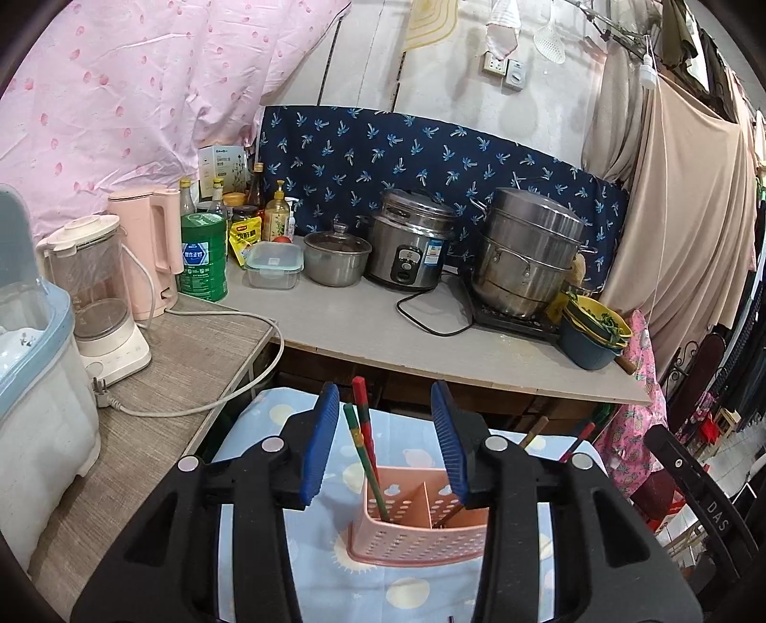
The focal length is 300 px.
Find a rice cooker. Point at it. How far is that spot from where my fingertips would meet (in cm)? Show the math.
Where the fingertips would meet: at (383, 387), depth ≈ 13.1 cm
Rice cooker: at (413, 230), depth ≈ 74.7 cm
Forward = object depth - fingertip depth = 74.7 - 13.1 = 61.6 cm
Right of the fingertips ≈ 7.7 cm
Down from the fingertips ≈ -24.4 cm
Distance = sqrt(forward^2 + right^2 + down^2) = sqrt(61.6^2 + 7.7^2 + (-24.4)^2) = 66.7 cm
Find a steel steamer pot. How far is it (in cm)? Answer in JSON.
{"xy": [530, 236], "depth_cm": 63.9}
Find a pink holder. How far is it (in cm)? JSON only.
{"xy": [419, 498], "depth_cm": 25.3}
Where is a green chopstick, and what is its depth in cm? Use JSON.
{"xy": [349, 411], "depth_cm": 20.5}
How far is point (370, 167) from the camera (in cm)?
93.4
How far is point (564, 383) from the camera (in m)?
0.603
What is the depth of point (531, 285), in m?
0.683
